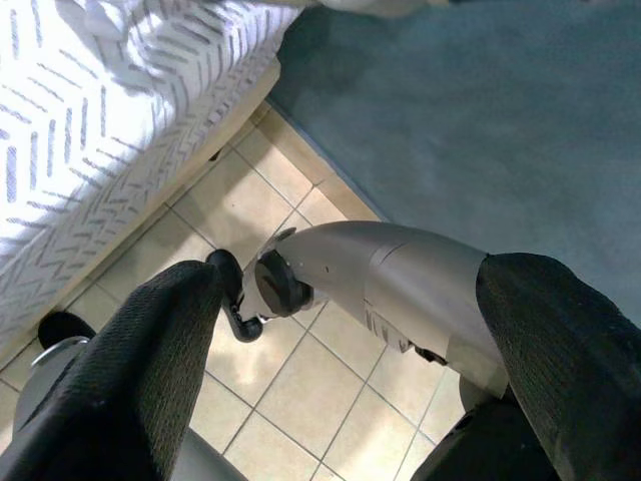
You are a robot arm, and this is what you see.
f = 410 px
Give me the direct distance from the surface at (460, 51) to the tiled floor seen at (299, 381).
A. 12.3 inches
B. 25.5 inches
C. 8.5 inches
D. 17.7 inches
B
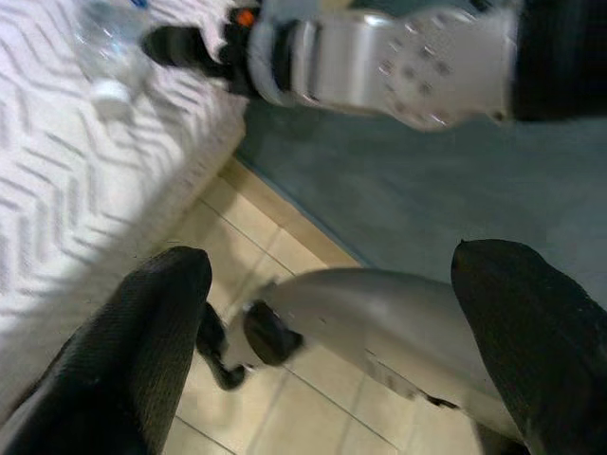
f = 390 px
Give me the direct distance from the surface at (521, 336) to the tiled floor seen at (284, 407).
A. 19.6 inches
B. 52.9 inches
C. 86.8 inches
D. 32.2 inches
D
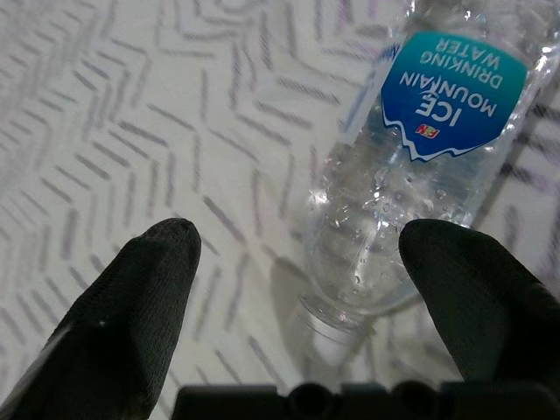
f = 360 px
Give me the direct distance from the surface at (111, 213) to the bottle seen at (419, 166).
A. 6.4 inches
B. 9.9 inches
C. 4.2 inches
A
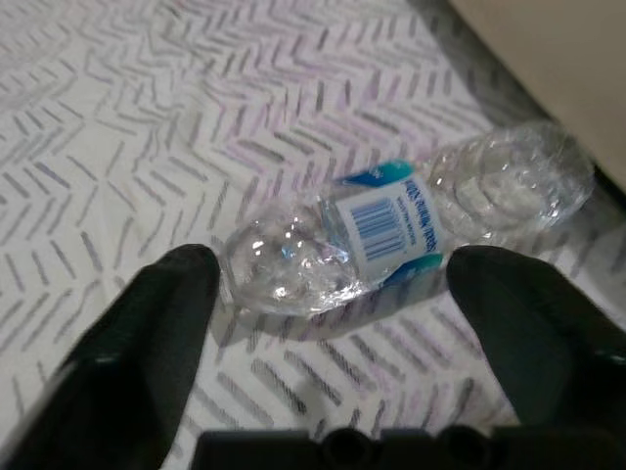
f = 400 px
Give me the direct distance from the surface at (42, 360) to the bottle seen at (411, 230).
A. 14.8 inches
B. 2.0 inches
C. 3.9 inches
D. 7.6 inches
D
